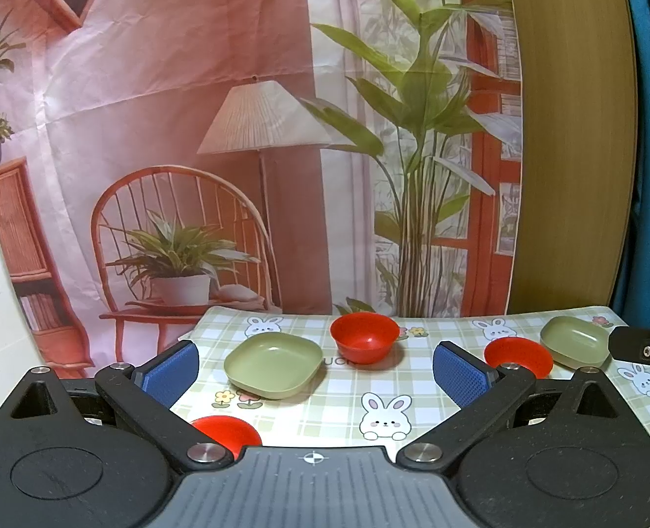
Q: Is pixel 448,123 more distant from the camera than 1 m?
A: No
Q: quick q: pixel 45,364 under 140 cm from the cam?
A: Yes
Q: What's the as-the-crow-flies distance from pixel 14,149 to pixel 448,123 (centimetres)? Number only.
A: 95.6
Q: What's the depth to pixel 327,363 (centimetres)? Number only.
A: 62.4
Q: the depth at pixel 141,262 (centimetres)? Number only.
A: 75.9
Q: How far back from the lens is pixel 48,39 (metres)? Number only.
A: 0.514
